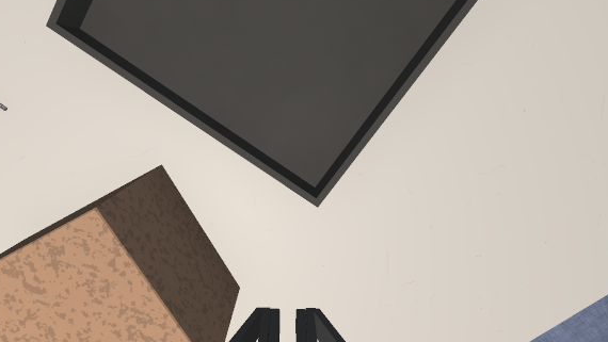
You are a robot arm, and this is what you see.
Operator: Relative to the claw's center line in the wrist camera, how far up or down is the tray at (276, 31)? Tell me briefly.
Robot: I'd say 3.2 inches up.
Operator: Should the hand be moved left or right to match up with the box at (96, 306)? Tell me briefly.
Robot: Left.
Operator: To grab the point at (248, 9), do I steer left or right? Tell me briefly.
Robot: The answer is left.
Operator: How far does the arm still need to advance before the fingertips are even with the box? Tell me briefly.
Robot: Approx. 3.7 inches.
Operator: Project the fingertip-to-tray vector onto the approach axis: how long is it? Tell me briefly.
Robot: I'd say 7.2 inches.
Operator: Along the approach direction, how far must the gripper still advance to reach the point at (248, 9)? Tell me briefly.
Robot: The point at (248, 9): 7.2 inches.
